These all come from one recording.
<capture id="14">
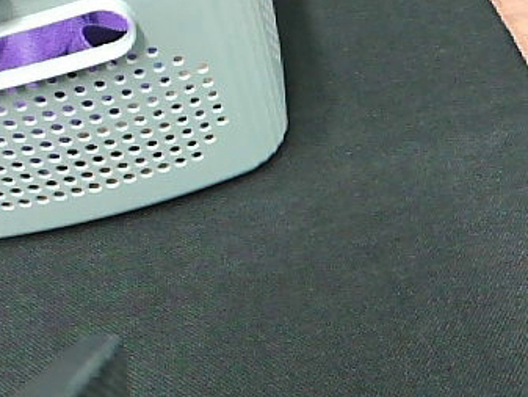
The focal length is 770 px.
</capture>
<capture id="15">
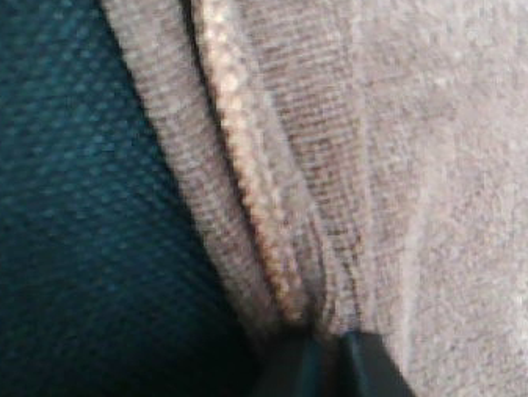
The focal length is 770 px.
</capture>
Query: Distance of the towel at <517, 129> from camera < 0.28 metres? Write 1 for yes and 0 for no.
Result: 1
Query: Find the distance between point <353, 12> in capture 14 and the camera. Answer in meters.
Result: 0.555 metres.
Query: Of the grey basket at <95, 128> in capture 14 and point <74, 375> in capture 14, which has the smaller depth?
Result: Looks like point <74, 375> in capture 14.
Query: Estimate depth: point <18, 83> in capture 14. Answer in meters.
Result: About 0.372 metres.
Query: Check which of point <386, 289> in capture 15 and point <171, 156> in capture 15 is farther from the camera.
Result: It's point <386, 289> in capture 15.
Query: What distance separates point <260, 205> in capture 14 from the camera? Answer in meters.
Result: Its depth is about 0.459 metres.
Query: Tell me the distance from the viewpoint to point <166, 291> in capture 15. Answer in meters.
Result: Around 0.103 metres.
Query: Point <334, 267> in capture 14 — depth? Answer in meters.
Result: About 0.420 metres from the camera.
